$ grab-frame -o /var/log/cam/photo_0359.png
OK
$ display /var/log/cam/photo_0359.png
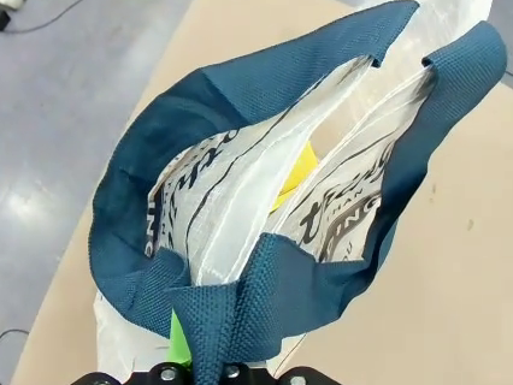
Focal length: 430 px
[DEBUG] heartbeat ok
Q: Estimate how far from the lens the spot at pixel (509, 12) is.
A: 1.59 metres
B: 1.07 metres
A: A
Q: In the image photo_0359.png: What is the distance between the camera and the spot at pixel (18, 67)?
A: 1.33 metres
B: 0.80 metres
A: A
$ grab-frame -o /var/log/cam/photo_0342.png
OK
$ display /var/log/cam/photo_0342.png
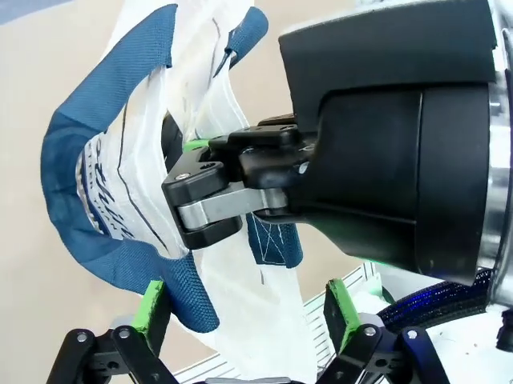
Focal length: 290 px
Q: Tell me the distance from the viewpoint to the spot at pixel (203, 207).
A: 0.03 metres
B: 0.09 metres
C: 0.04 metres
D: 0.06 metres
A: B
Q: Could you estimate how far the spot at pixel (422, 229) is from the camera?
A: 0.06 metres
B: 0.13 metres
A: A
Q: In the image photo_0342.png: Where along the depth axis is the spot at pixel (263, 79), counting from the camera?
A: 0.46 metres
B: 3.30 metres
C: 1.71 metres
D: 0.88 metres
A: A
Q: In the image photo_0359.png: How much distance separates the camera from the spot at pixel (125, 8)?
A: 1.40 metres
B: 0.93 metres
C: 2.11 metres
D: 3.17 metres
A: A
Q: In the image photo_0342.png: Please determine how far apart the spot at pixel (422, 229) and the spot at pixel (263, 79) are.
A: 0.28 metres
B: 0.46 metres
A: B
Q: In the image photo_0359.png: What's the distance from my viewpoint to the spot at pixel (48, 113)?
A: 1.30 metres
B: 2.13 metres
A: A
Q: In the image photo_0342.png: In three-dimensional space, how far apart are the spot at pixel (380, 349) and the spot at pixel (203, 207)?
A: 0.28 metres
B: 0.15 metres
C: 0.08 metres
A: C
